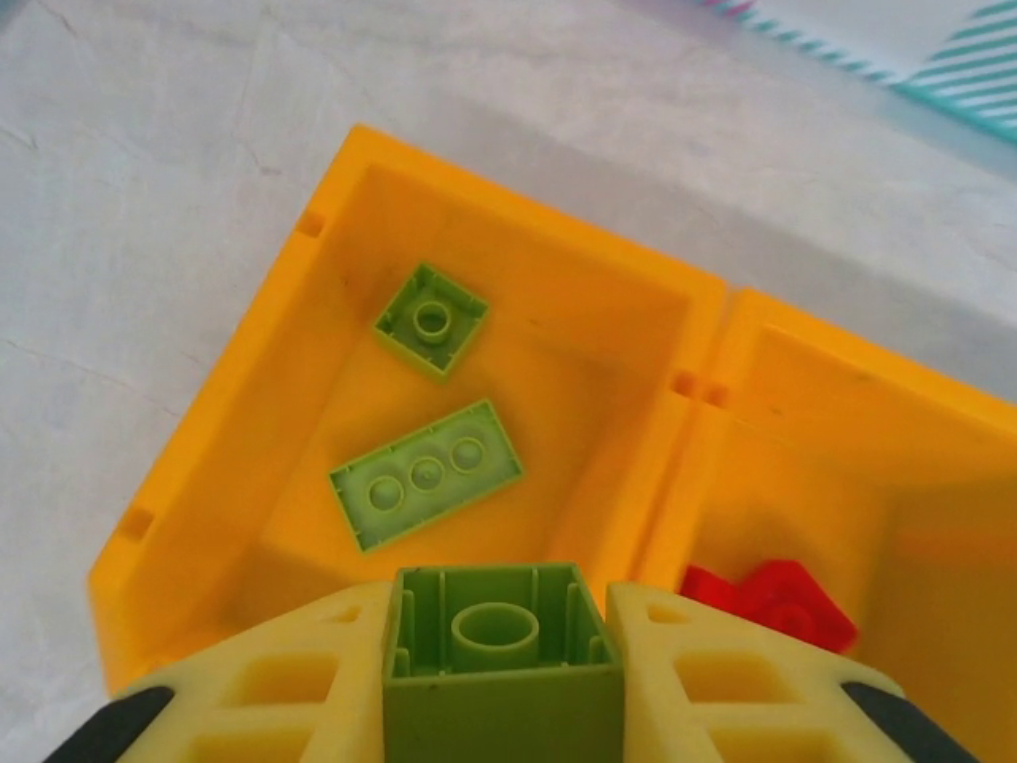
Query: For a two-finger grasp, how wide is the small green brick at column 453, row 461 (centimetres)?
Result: 3
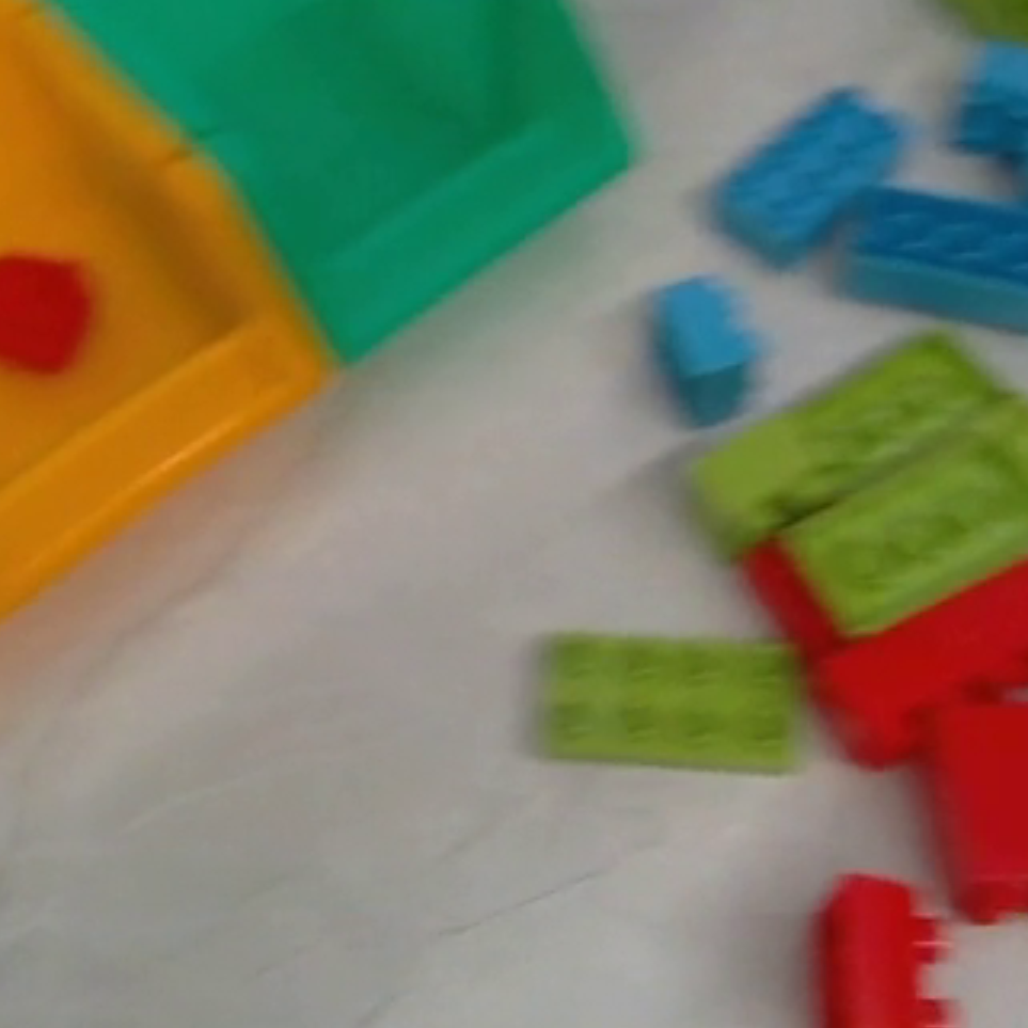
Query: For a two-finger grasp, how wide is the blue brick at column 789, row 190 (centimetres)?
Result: 3
